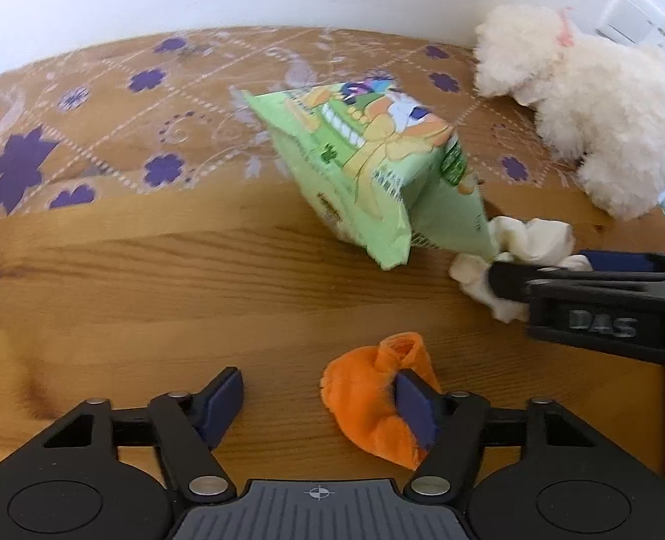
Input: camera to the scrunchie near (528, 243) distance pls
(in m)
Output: 0.181
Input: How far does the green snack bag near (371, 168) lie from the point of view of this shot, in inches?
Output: 5.4
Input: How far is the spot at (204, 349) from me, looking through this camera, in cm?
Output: 16.8
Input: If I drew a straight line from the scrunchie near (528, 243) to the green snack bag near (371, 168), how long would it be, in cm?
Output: 10.3
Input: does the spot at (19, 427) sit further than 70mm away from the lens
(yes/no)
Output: yes
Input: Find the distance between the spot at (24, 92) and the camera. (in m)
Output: 0.225
